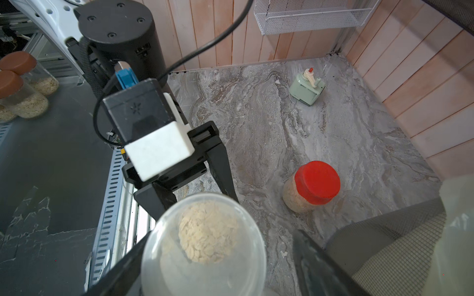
Is the red lid located at (316, 178) located at the right of the gripper, in this picture? Yes
Report the distance the red lid located at (316, 178) lies ahead of the fingertips along the gripper's heading. In metres, please. 0.175
